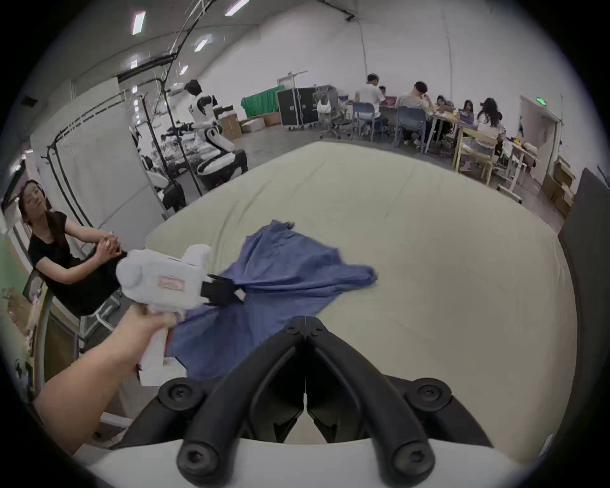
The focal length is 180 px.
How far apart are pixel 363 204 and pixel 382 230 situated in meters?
0.150

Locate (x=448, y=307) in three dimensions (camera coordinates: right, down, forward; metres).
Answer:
(0.327, 0.144, 0.311)

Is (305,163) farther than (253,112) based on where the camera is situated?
No

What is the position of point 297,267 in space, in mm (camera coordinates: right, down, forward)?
(-18, 57, 442)

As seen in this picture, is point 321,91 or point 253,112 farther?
point 253,112

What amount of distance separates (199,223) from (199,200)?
10.09 inches

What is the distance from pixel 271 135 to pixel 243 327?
5.611 meters

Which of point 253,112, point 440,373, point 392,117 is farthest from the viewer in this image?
point 253,112

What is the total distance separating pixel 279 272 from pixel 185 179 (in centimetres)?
409.4

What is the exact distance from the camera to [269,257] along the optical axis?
1.612ft

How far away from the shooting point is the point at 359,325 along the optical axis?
33.2 centimetres

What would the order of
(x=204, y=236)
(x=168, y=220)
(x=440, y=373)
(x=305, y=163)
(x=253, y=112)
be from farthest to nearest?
(x=253, y=112), (x=305, y=163), (x=168, y=220), (x=204, y=236), (x=440, y=373)

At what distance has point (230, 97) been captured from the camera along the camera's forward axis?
19.699 ft

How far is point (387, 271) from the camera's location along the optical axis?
41.0 cm

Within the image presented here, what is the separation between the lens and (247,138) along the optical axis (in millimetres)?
5200

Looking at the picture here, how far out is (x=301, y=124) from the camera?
4.392 metres

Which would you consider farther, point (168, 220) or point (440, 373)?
point (168, 220)

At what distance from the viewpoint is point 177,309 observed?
22.3cm

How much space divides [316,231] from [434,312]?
0.392 meters

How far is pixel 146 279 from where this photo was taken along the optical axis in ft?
0.636

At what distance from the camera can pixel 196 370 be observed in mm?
286

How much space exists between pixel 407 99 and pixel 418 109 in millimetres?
215

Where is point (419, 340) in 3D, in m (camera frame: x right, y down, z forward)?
(0.230, 0.191, 0.282)
